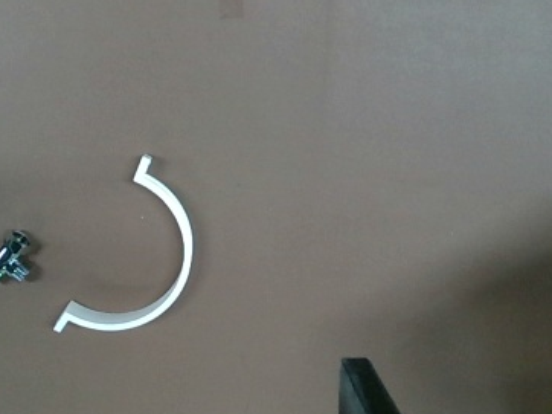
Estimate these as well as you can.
As for pixel (81, 136) and pixel (468, 332), the farther away is pixel (468, 332).
The picture puts pixel (348, 25) at a depth of 560 mm.
In camera coordinates, pixel (500, 213) has a depth of 617 mm.
